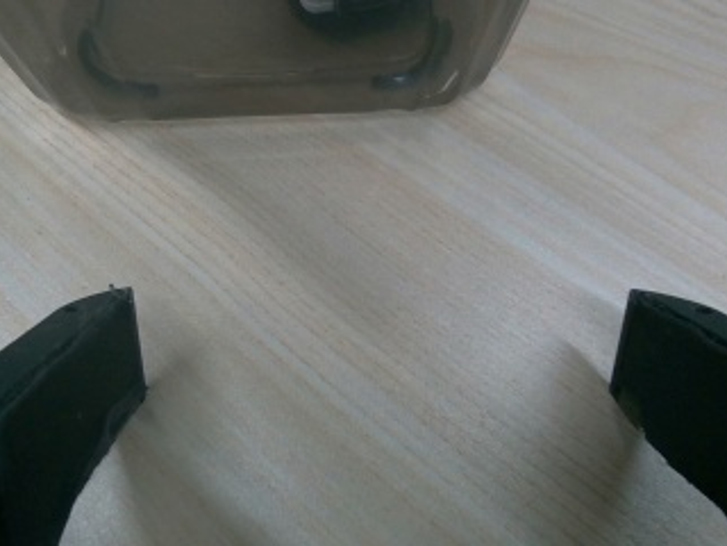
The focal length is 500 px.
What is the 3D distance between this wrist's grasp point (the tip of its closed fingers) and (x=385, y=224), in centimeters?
1.8

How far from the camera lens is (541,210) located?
0.395 ft

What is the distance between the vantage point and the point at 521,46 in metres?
0.15

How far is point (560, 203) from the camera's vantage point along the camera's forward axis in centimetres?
12.1

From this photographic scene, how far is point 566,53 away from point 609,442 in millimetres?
108

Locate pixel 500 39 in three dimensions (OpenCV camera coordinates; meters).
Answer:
(0.039, -0.066, 0.142)

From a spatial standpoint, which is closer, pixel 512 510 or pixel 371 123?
pixel 512 510

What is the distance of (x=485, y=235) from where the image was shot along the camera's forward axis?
116mm

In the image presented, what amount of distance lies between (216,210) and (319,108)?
40mm

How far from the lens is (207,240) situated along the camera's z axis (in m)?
0.11

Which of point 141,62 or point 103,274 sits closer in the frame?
point 103,274

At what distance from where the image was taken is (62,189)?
115mm

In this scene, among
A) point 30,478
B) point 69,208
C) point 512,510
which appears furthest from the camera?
point 69,208

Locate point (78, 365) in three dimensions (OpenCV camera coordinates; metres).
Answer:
(-0.038, 0.012, 0.064)

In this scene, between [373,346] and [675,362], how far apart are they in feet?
0.17

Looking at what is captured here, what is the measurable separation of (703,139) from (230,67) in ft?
0.42

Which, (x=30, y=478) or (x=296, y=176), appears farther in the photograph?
(x=296, y=176)

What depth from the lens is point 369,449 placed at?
94mm

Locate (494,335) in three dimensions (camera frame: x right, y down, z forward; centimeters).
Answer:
(2.7, 1.3, 10.5)

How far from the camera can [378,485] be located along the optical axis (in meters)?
0.09

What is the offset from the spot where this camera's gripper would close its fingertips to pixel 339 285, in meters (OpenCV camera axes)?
(-0.007, -0.004, -0.004)

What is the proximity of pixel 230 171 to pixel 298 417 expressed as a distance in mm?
62

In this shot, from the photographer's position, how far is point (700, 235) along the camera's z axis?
12.0cm

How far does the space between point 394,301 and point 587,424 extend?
4.5 cm

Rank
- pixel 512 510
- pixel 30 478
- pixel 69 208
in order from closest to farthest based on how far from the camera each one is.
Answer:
1. pixel 30 478
2. pixel 512 510
3. pixel 69 208

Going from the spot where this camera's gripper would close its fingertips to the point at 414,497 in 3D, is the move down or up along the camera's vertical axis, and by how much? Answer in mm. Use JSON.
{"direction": "down", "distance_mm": 34}

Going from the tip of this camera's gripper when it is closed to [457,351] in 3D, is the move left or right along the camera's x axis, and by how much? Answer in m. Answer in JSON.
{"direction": "right", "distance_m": 0.018}
